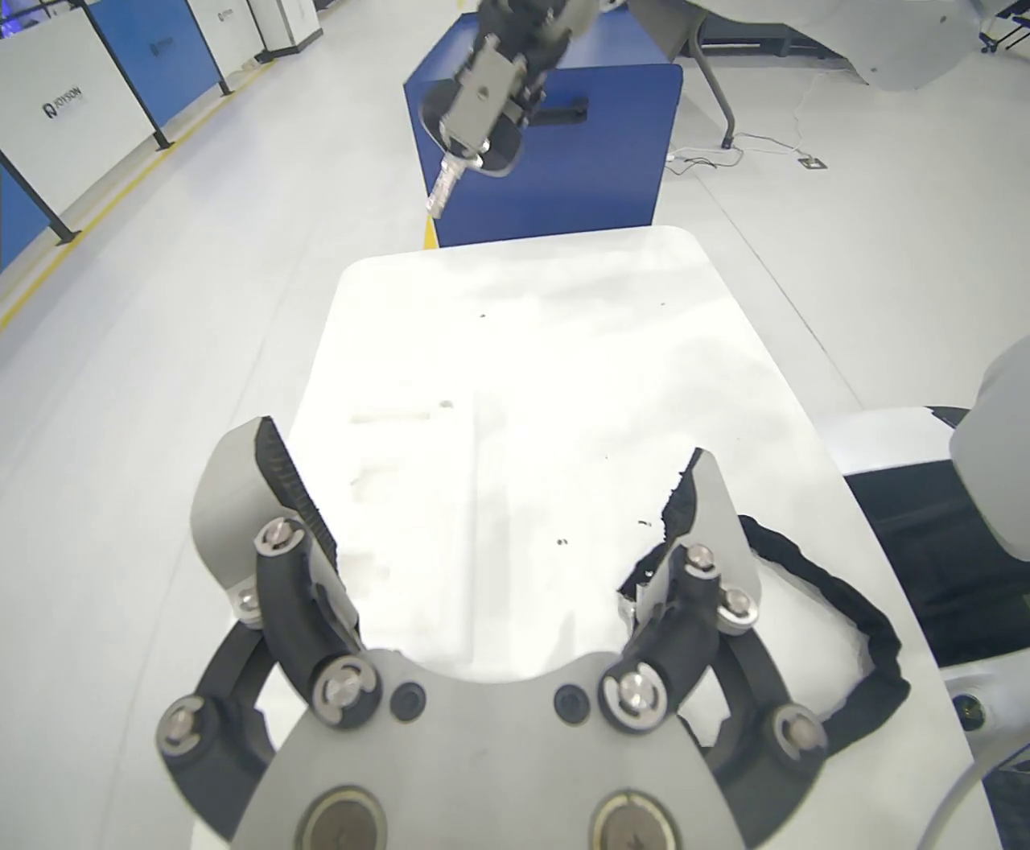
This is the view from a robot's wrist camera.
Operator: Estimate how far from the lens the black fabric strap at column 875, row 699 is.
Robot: about 25.1 cm
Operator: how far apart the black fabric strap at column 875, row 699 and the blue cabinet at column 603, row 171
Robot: about 72.9 cm
